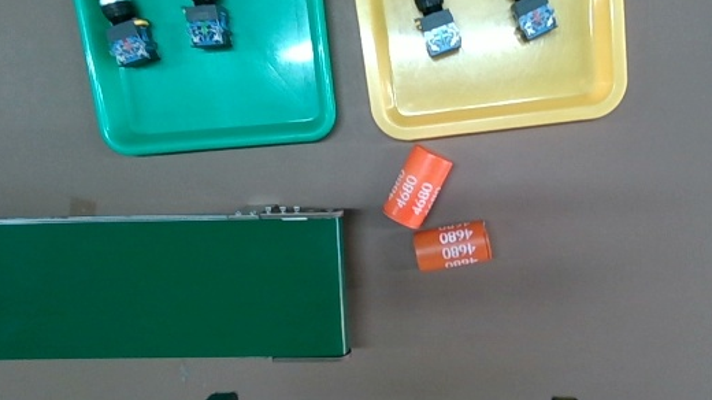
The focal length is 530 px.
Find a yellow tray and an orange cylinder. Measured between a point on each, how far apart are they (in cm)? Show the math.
Yellow tray: at (503, 81), depth ≈ 56.8 cm
Orange cylinder: at (453, 245), depth ≈ 56.6 cm
Difference across the image ≈ 18.4 cm
Depth difference = 56.8 − 56.6 = 0.2 cm
Distance = √(difference across the image² + depth difference²) = √(18.4² + 0.2²) = 18.4 cm
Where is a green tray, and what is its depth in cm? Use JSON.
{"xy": [264, 91], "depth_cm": 57.2}
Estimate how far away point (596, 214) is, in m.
0.593
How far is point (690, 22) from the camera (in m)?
0.550
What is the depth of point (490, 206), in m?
0.594
